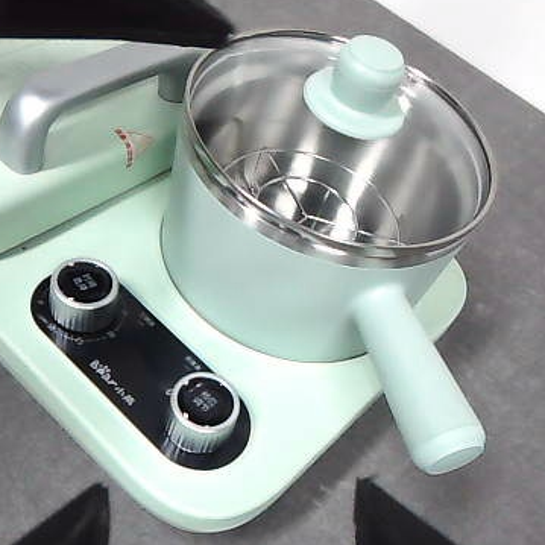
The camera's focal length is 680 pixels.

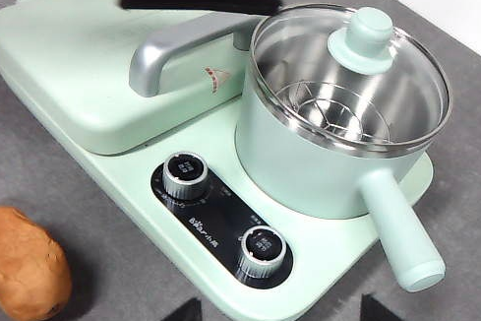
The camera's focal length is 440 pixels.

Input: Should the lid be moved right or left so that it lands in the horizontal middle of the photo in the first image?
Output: Left.
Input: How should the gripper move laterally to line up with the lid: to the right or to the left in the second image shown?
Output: Right.
